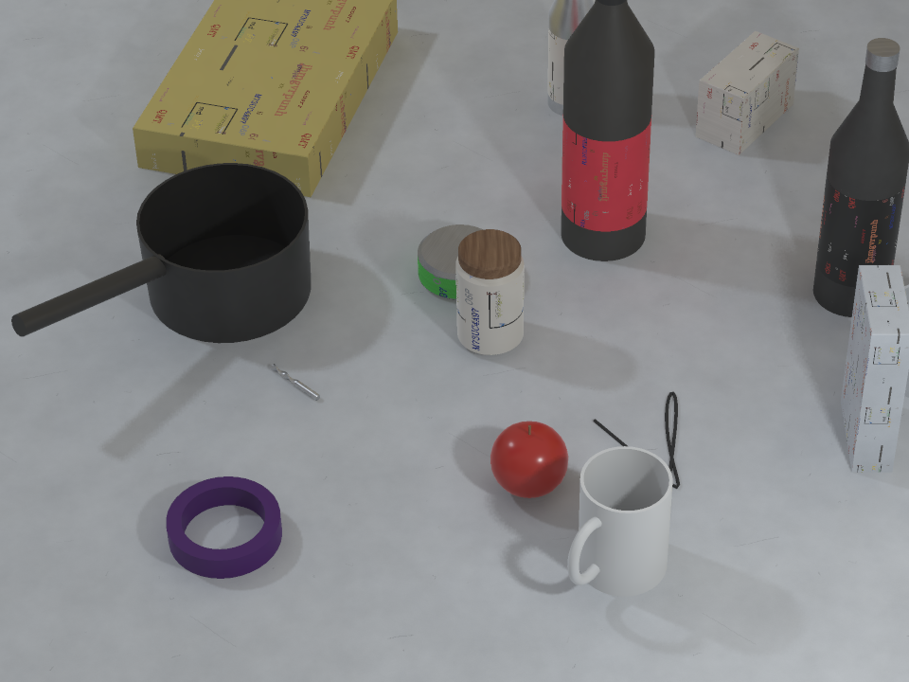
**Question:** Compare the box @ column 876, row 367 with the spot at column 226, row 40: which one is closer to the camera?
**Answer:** box @ column 876, row 367

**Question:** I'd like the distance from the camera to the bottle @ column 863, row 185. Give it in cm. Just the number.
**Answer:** 217

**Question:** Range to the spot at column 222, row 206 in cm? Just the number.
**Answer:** 237

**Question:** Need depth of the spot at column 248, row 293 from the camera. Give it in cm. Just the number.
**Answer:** 224

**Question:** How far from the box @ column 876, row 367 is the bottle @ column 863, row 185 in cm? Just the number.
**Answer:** 22

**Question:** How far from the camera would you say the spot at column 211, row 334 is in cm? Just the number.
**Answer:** 227

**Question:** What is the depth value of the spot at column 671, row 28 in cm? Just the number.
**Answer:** 266

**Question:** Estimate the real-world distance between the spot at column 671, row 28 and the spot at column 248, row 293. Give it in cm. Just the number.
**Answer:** 69

